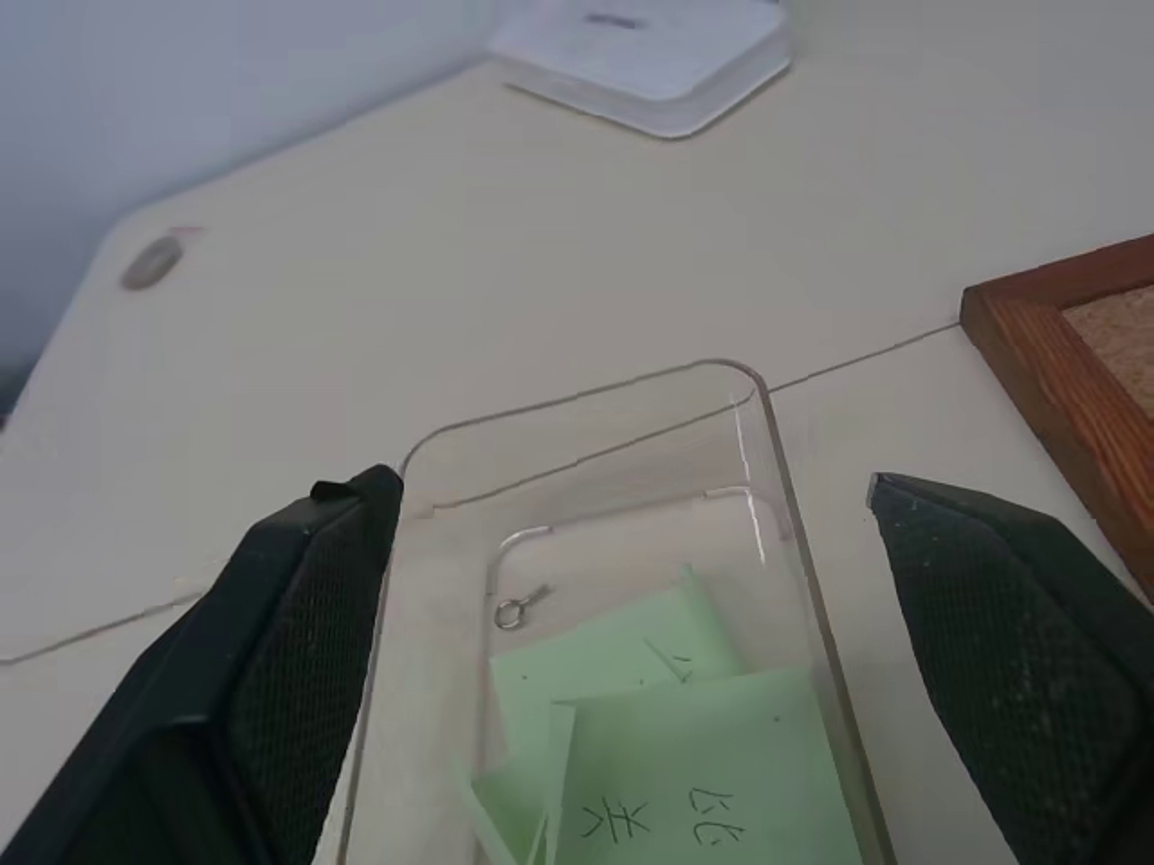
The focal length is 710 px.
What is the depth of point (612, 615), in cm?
19.6
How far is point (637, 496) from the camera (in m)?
0.23
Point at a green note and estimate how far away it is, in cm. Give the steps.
Pixel: (704, 773)
Opposite edges: (565, 767), (833, 767)
Apparent size = 833 - 565 = 268 px
Physical size: about 6.1 cm
Depth = focal length * physical size / apparent size = 710 * 6.1 / 268 = 16.2 cm
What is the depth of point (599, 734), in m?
0.17
